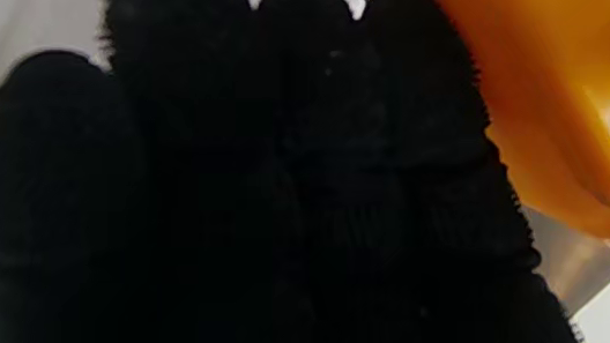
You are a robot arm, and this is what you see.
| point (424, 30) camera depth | 4.3 inches. |
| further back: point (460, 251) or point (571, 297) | Point (571, 297). |
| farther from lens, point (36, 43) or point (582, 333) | Point (582, 333). |
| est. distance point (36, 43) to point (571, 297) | 15.4 inches. |
